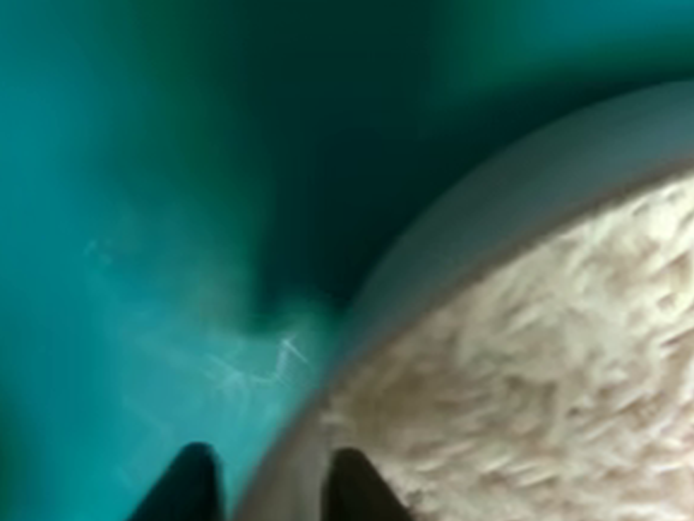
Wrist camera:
1. What's the z-distance of point (510, 25) from the camera?
9.5 cm or so.
2. What is the direct line distance between point (510, 25) and point (178, 433)?
About 7.7 cm.
3. Please report the distance between the lens and point (318, 46).
Its depth is about 9.6 cm.
4. What distance is point (178, 433) from the camera at?
The camera is 12.3 cm from point (178, 433).
5. Kindly provide the distance between point (222, 339) and point (318, 46).
Somewhere around 4.5 cm.
